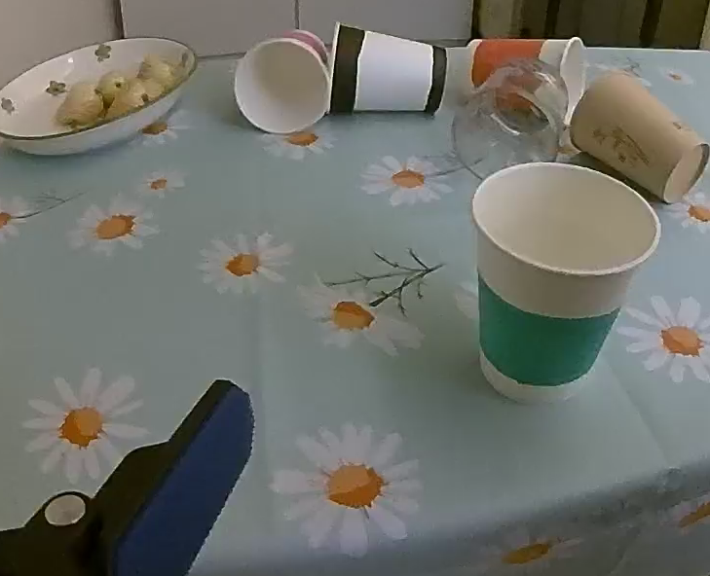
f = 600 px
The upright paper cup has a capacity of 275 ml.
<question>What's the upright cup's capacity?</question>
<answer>275 ml</answer>
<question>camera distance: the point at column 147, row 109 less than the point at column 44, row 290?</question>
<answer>No</answer>
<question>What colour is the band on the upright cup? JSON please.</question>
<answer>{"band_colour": "green"}</answer>
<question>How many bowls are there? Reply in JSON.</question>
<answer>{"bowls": 1}</answer>
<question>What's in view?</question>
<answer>A table with a floral cloth holds paper cups, a clear glass-like item and a bowl of pale, lumpy items, with part of a gripper in front.</answer>
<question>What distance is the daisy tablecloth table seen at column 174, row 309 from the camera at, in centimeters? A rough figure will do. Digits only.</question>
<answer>32</answer>
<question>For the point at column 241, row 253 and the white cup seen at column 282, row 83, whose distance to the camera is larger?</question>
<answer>white cup seen at column 282, row 83</answer>
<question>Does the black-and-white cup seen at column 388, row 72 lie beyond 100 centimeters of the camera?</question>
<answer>No</answer>
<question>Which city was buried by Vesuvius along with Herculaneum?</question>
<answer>Pompeii was buried along with Herculaneum in AD 79.</answer>
